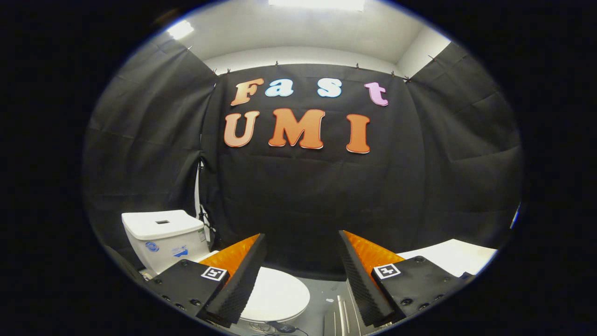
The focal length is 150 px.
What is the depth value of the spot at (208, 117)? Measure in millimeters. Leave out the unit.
1204

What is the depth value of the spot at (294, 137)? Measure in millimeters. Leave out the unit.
1064

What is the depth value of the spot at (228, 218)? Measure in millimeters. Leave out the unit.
1192

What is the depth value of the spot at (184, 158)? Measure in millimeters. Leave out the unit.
1033

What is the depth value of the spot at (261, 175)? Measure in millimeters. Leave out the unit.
1114

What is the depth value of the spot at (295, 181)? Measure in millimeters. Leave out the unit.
1073

